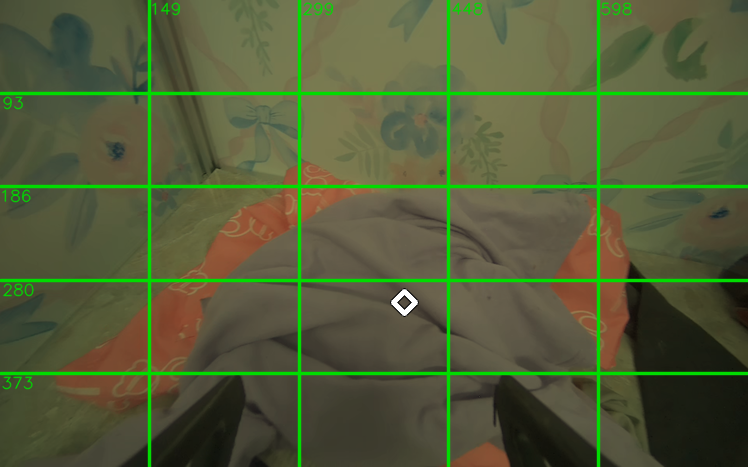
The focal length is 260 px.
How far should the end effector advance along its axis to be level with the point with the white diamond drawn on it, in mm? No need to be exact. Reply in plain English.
That'd be 88 millimetres.
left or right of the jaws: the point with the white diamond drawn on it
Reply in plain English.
That's right.
